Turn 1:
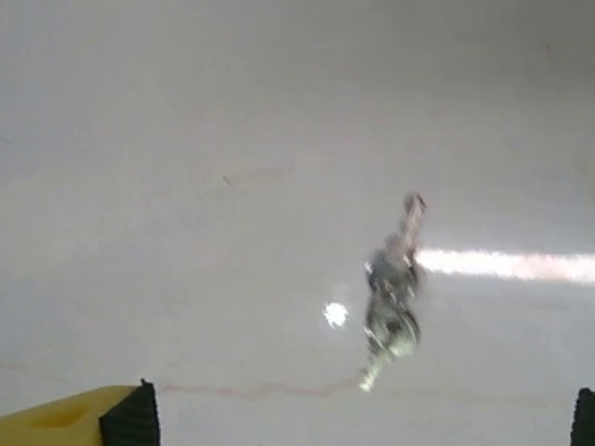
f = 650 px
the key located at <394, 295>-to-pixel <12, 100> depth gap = 7.6 centimeters
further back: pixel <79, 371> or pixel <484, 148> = Pixel <79, 371>
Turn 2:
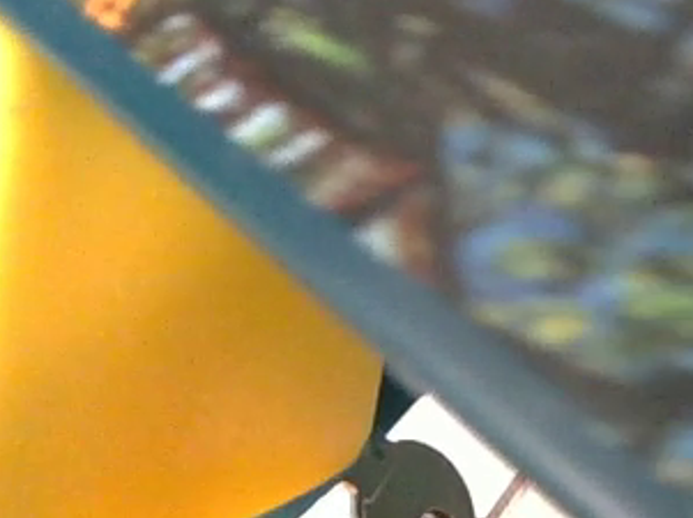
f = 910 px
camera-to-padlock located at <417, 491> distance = 8.7 centimeters
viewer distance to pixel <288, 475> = 6.8 centimeters
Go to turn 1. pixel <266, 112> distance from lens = 16.6 centimeters
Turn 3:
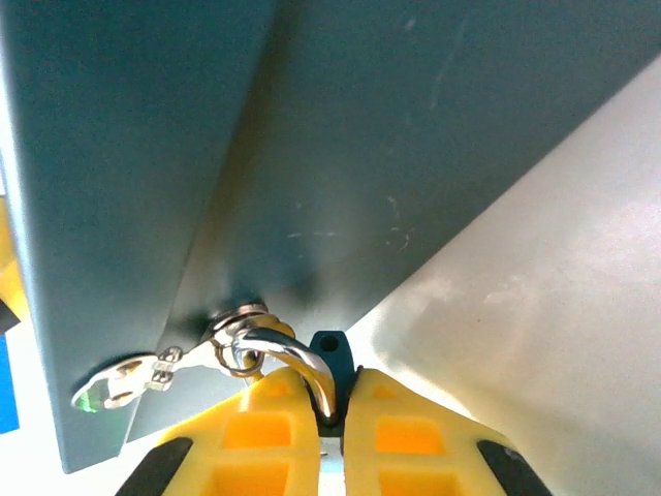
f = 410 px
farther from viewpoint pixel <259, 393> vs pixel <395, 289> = Pixel <395, 289>
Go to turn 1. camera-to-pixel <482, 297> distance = 14.6 centimeters
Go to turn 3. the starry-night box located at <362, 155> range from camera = 5.7 centimeters
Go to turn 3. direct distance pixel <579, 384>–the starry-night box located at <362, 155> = 5.4 centimeters
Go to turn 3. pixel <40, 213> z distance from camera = 4.5 centimeters
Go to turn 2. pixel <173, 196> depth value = 5.4 centimeters
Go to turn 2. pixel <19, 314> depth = 4.8 centimeters
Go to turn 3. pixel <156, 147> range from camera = 4.5 centimeters
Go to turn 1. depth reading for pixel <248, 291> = 19.4 centimeters
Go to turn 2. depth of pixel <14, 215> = 4.6 centimeters
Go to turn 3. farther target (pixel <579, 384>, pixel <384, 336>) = Pixel <384, 336>
